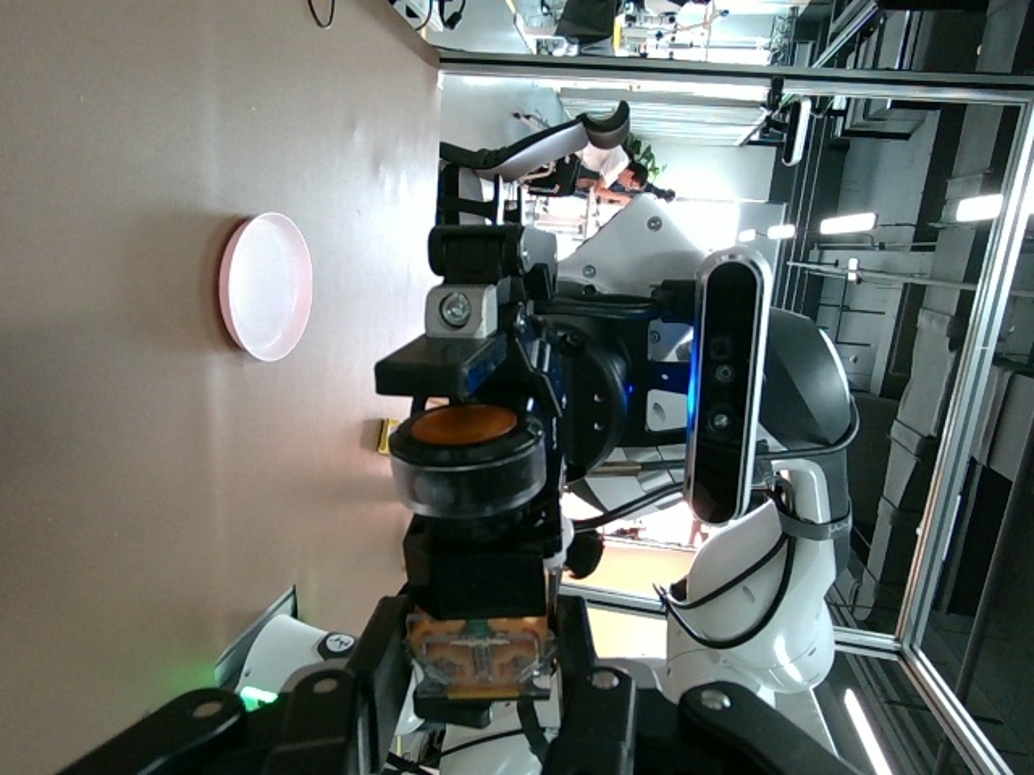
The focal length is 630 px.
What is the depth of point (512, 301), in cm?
17.3
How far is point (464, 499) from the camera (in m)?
0.132
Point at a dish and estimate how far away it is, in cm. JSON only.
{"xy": [267, 265], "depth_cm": 78.6}
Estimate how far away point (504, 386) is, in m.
0.167
